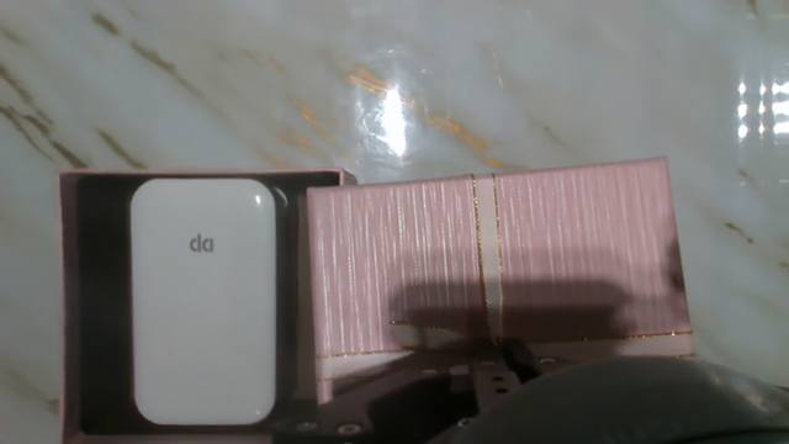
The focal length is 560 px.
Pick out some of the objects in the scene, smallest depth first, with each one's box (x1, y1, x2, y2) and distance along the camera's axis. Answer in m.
1. open pink box: [308, 159, 694, 402]; 0.171 m
2. white power bank: [131, 179, 276, 426]; 0.281 m
3. open pink box: [59, 169, 355, 444]; 0.306 m

